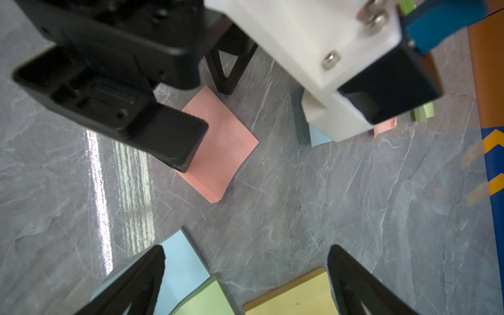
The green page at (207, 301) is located 0.111 m from the end effector's fingertips.
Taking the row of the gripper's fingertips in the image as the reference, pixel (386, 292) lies below it.
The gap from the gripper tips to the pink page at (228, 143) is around 0.110 m.
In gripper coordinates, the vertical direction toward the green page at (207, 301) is down.
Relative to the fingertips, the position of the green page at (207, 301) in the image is lower.
